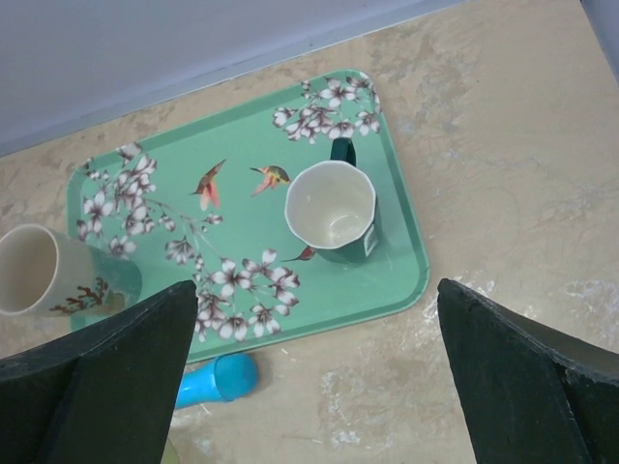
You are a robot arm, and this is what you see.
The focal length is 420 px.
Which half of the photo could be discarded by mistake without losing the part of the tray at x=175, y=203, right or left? Right.
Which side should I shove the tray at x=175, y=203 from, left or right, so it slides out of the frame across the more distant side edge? Left.
